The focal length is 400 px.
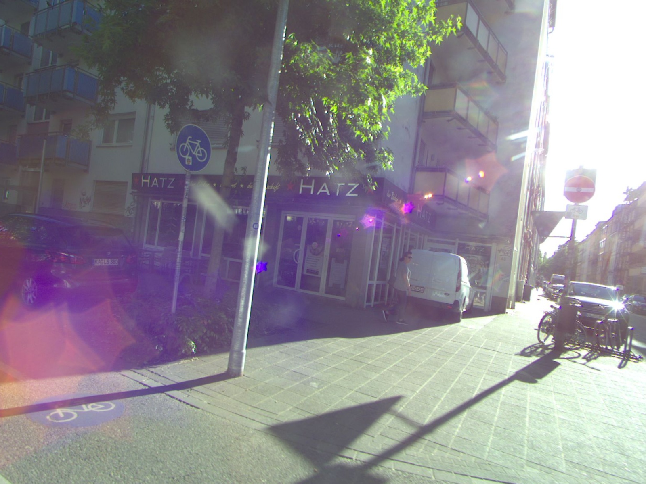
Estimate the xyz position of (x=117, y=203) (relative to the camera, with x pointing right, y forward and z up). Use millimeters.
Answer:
(-8594, 16253, 1561)

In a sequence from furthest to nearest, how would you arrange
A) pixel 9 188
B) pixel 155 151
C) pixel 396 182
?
1. pixel 9 188
2. pixel 155 151
3. pixel 396 182

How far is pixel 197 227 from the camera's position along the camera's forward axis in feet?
45.3

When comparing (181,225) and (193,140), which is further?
(181,225)

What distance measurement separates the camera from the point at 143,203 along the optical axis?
50.2 feet

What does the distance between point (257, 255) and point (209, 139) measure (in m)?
1.69

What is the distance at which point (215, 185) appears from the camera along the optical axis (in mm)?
12974

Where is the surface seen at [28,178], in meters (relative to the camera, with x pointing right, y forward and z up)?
(-15.24, 19.93, 3.18)

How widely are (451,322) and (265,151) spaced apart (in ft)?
26.8

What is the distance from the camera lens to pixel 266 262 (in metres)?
12.3

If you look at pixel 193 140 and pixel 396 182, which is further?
pixel 396 182

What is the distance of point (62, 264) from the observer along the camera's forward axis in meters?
6.22

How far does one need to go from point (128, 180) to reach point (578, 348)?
51.9 ft

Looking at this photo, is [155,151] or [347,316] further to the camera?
[155,151]

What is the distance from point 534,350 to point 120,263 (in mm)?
8497

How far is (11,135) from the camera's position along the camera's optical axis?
21.2 m

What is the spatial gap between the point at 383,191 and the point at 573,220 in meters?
5.12

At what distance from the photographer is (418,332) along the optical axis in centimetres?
890

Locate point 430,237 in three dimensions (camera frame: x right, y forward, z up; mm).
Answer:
(4234, 16058, 148)

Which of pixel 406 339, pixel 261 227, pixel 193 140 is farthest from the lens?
pixel 406 339

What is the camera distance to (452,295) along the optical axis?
10943 millimetres

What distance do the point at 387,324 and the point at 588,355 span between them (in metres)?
4.34

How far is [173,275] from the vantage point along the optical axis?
12.9 metres
